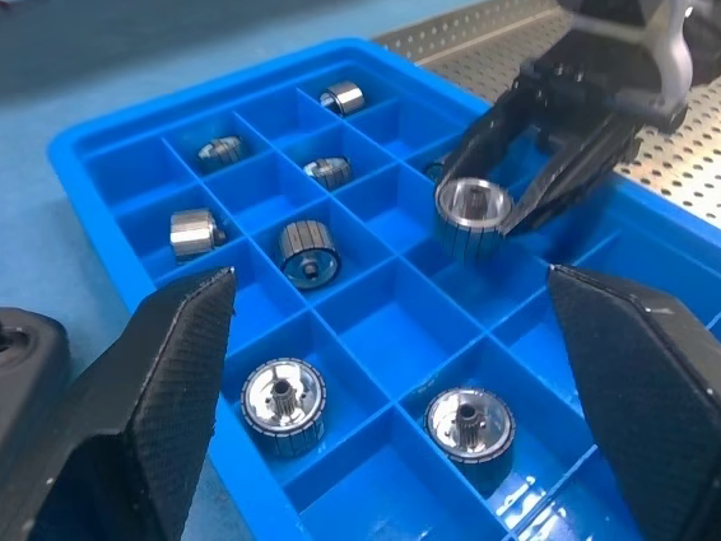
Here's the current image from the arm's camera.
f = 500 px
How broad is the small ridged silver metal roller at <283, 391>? 3.3 centimeters
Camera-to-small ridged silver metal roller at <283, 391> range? 20.4 centimeters
